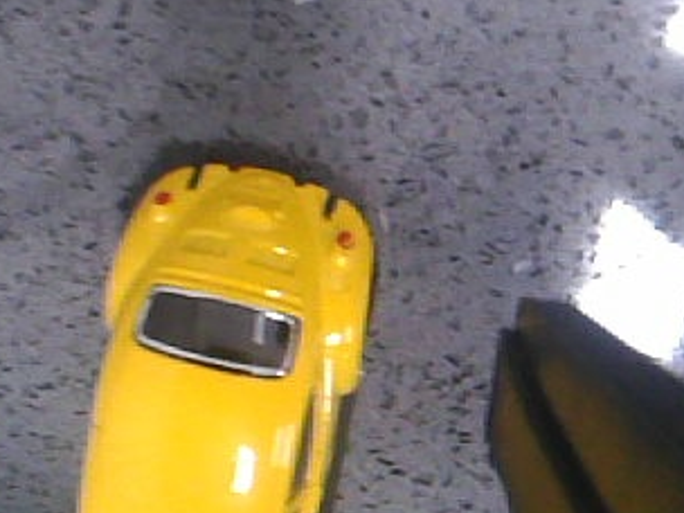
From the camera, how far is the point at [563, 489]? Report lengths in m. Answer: 0.104 meters.
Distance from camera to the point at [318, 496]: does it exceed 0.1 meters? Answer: Yes.
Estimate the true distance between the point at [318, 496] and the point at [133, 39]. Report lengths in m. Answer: 0.087 meters.
